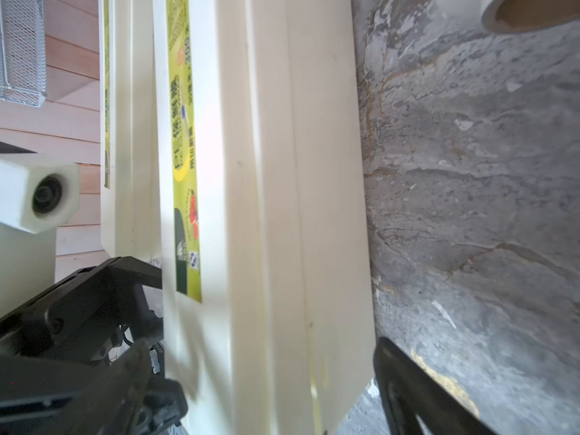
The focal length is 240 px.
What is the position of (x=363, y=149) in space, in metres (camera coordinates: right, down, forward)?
(0.044, -0.039, 0.157)

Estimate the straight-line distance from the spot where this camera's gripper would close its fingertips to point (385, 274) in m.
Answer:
0.089

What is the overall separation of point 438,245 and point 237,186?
0.361 ft

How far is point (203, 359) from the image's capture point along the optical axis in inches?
3.87

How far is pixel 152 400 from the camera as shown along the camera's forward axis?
0.090 metres

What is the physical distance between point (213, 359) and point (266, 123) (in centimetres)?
8.5

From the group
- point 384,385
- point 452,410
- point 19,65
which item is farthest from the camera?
point 19,65

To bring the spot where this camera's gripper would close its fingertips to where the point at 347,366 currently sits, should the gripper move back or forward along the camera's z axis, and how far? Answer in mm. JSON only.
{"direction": "forward", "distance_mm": 32}

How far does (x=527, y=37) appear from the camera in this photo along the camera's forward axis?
110 mm

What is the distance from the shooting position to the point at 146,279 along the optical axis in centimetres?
16.0

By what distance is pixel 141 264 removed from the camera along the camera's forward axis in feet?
0.549

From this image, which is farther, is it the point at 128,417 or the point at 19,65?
the point at 19,65

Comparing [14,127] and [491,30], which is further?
[14,127]

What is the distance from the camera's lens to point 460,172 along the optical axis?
0.417 feet

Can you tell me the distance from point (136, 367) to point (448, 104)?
6.77 inches

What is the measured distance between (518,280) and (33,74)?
0.684 meters

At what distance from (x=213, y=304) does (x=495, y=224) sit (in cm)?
12.8

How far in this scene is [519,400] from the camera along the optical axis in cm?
11.9

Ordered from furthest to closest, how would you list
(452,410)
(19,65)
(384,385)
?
(19,65) > (384,385) > (452,410)

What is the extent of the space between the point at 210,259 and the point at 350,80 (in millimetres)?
128

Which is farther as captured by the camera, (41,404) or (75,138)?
(75,138)

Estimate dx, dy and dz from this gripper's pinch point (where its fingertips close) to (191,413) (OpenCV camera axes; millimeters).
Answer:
(-35, 33, 11)

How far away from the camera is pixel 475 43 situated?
121mm

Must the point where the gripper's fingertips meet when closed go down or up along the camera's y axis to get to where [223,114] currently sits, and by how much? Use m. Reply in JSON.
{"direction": "up", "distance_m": 0.082}

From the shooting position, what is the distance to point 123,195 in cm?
22.6

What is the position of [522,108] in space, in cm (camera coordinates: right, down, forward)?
(9.6, -4.2, 11.2)

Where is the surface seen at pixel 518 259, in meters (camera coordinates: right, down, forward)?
(0.097, 0.017, 0.116)
